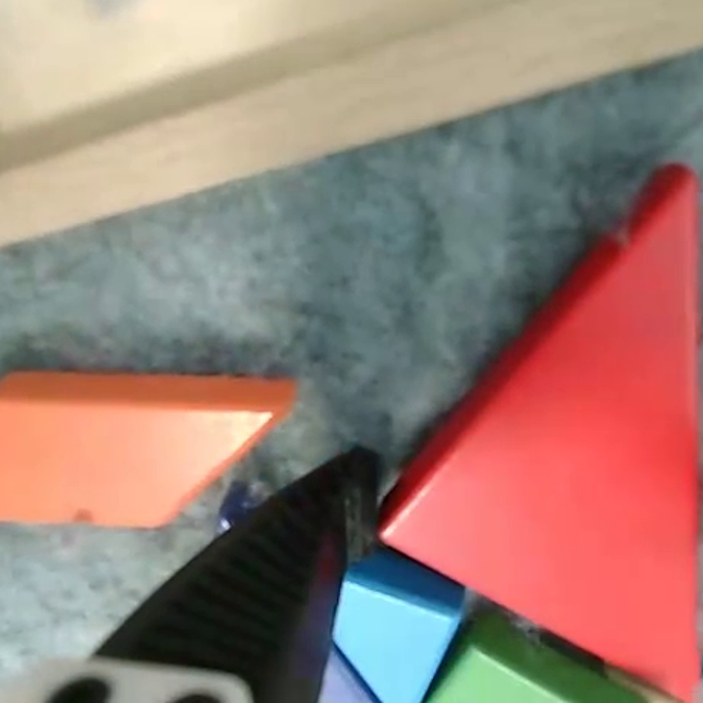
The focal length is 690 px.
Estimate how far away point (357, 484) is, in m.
0.106
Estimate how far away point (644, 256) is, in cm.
8.6
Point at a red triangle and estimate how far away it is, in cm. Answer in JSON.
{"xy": [549, 497], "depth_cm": 10.4}
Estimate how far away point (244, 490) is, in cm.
11.8
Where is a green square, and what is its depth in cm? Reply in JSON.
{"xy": [497, 665], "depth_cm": 11.5}
